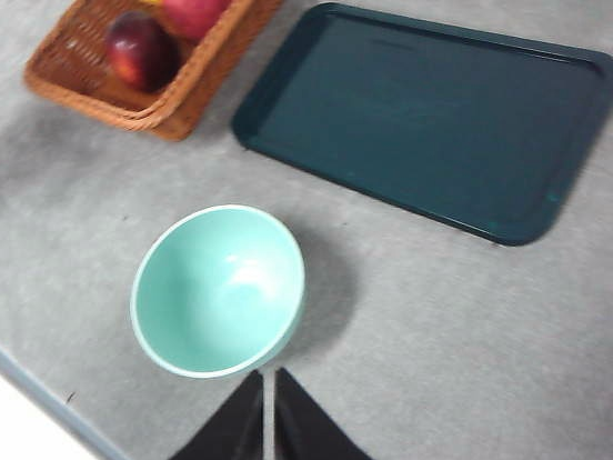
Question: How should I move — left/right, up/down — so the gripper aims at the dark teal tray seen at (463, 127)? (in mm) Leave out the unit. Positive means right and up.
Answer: [146, 33]

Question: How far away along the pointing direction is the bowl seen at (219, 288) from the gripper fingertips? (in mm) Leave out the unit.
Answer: 248

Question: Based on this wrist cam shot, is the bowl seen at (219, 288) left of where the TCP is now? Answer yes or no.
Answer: yes

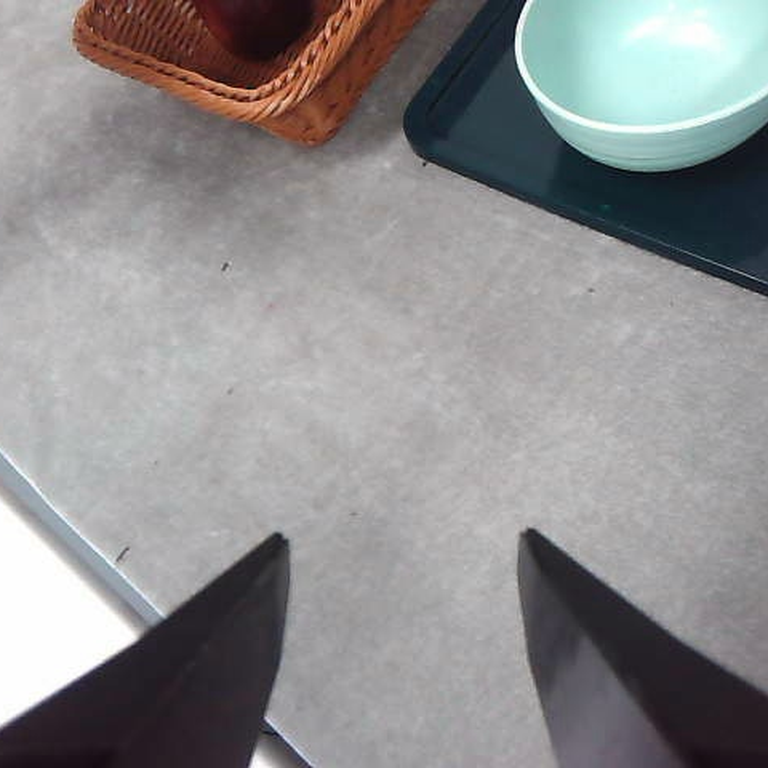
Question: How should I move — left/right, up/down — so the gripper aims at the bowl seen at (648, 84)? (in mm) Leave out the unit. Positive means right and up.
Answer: [118, 80]

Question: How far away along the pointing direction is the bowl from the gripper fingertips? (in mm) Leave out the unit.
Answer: 269

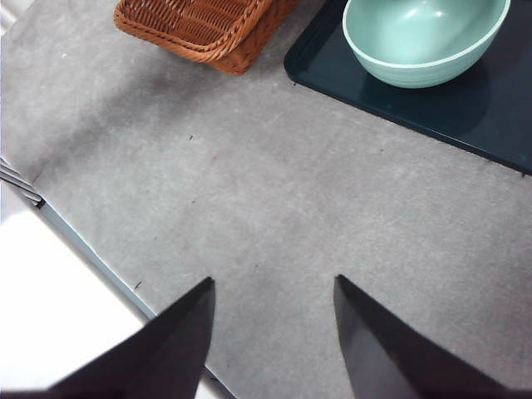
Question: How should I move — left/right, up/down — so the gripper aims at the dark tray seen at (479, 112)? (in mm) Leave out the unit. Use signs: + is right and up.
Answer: [163, 28]

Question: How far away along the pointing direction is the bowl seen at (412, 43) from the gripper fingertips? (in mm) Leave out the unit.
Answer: 265

